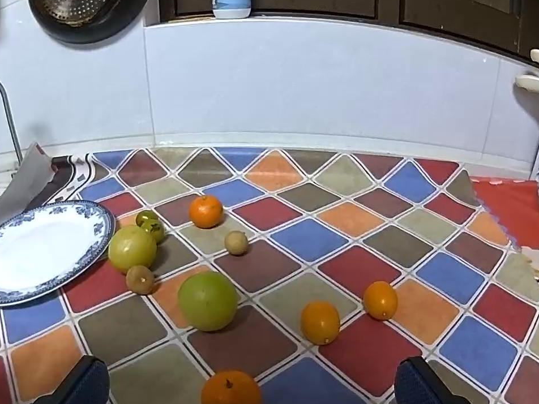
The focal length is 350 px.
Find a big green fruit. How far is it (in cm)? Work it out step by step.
Pixel: (208, 301)
Edges: (196, 273), (220, 329)
Size in the image = sqrt((220 - 196)^2 + (329 - 273)^2) = 61 px
Actual size: about 4.9 cm
Depth = focal length * actual size / size in the image = 350 * 4.9 / 61 = 28.1 cm
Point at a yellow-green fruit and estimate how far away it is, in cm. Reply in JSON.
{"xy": [131, 250], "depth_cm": 33.2}
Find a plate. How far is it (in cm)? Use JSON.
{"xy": [42, 252], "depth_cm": 38.6}
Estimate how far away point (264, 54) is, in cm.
46.5
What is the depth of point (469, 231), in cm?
41.7
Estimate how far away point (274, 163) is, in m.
0.531
